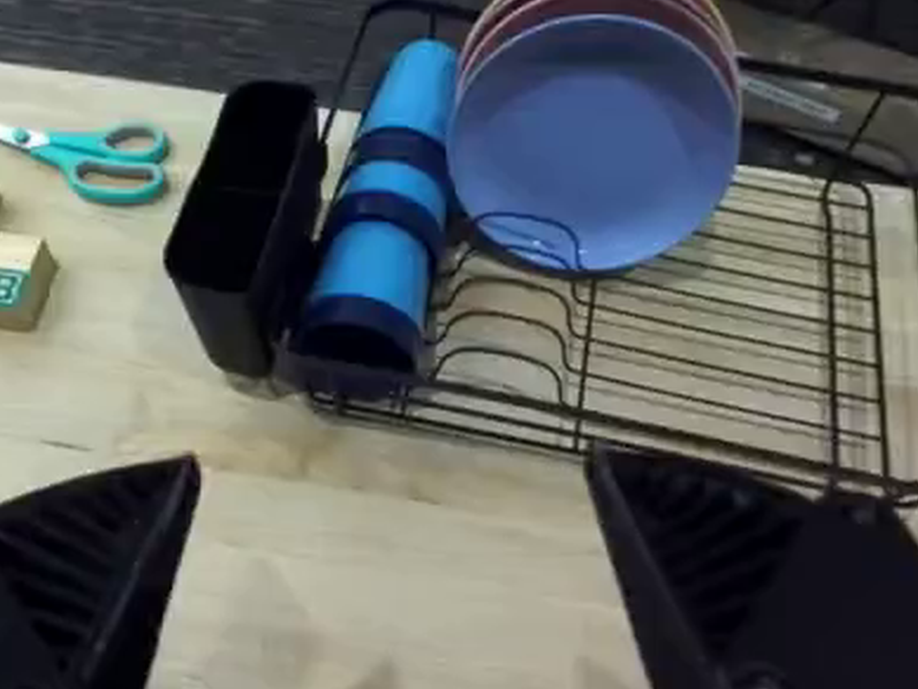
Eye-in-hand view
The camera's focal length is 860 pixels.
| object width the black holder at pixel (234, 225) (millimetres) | 81 |
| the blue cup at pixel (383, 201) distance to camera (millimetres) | 526 |
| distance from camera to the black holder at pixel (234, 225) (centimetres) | 52 |
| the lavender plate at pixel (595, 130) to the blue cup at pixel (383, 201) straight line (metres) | 0.14 |
